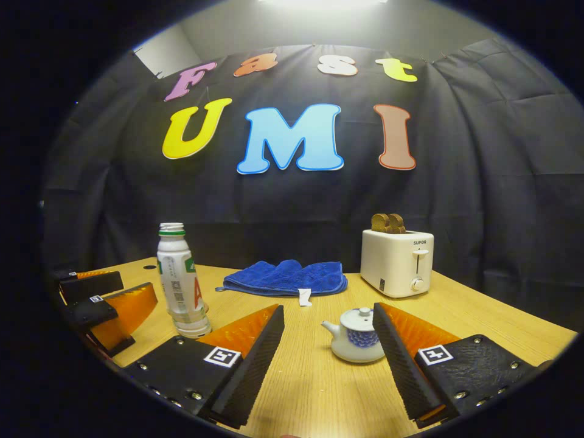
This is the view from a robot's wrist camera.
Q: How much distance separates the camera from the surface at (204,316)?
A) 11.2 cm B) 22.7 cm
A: B) 22.7 cm
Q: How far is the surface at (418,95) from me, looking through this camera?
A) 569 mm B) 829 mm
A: A) 569 mm
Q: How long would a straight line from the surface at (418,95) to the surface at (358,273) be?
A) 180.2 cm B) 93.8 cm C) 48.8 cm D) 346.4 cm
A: B) 93.8 cm
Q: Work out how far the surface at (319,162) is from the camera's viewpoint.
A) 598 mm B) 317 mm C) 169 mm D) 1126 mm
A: A) 598 mm
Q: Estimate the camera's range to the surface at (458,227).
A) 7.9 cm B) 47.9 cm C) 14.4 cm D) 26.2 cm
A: B) 47.9 cm
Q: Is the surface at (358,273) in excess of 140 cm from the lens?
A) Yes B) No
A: B) No
